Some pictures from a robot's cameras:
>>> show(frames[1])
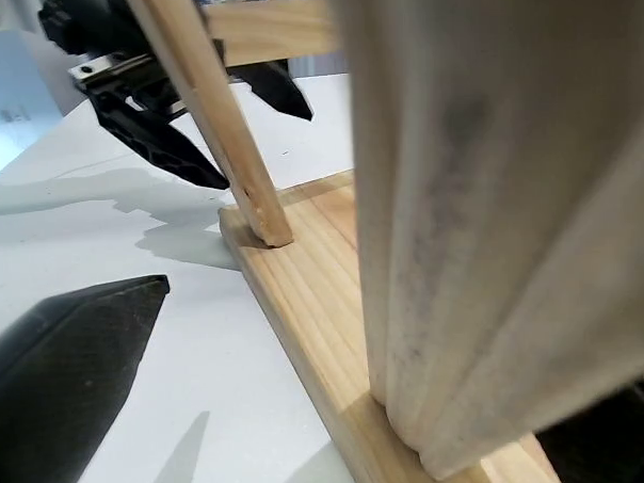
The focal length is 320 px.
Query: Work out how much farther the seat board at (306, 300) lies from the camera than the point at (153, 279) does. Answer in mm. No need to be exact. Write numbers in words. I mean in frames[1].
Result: seventy-six millimetres
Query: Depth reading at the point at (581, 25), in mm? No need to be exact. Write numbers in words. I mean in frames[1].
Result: twenty-eight millimetres
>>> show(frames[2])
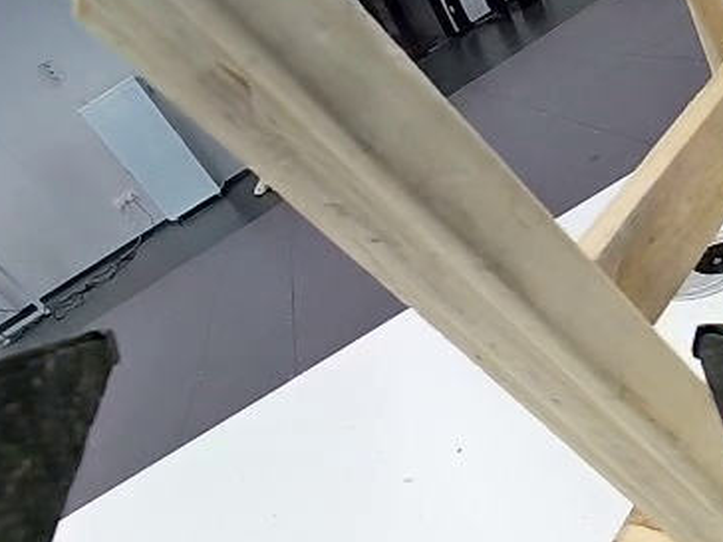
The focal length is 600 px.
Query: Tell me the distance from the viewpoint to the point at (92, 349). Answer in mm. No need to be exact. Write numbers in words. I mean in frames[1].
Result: seventy-three millimetres
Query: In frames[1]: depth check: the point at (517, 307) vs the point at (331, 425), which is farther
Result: the point at (331, 425)
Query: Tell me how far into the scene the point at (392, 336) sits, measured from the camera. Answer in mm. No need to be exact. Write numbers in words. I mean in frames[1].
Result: sixty-nine millimetres
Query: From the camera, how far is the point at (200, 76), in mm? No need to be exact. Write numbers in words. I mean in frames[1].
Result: one hundred sixty-nine millimetres
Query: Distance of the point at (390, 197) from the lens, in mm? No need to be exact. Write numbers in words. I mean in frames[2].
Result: ninety-seven millimetres
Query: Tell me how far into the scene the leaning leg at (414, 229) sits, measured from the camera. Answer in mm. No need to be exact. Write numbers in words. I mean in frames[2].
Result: ninety-nine millimetres
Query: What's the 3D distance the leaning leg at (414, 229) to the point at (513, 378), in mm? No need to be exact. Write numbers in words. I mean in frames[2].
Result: forty-seven millimetres
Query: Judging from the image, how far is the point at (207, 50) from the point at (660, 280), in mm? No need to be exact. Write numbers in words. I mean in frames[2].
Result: one hundred nine millimetres
